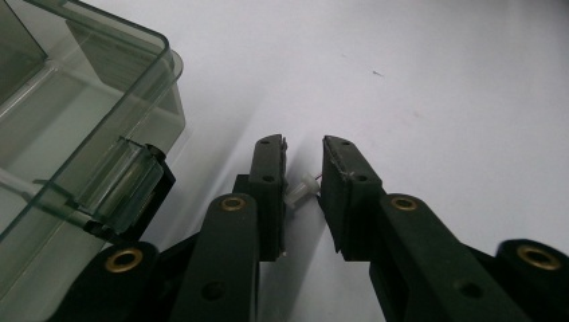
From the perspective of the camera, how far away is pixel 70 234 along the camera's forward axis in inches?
2.71

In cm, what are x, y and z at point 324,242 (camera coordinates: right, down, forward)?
(1.4, 2.9, 10.2)

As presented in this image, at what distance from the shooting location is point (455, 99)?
14.5 cm

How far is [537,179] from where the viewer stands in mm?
131

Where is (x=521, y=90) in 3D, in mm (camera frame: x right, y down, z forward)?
(129, -38, 156)

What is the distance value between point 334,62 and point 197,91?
6.8 cm

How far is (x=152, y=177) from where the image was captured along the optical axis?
80mm

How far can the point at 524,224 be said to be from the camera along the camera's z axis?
11.9cm

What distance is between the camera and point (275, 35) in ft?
0.476

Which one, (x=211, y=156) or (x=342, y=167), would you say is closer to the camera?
(x=342, y=167)

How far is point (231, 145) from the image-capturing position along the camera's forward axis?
0.374ft

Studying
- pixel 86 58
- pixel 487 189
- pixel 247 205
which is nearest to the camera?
pixel 247 205

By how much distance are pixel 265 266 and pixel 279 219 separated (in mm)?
29

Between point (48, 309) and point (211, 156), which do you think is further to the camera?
point (211, 156)

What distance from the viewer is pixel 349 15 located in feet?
0.528

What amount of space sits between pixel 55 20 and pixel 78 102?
0.103ft

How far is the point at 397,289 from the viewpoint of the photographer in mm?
63

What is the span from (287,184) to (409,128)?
66 millimetres

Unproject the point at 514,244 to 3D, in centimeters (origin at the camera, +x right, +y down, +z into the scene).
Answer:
(4.9, 1.8, 6.1)

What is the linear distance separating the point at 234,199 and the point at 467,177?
0.350ft

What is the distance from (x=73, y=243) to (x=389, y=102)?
13.1 cm

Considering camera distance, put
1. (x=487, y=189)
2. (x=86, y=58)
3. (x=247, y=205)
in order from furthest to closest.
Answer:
(x=487, y=189)
(x=86, y=58)
(x=247, y=205)

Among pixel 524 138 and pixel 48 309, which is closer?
pixel 48 309
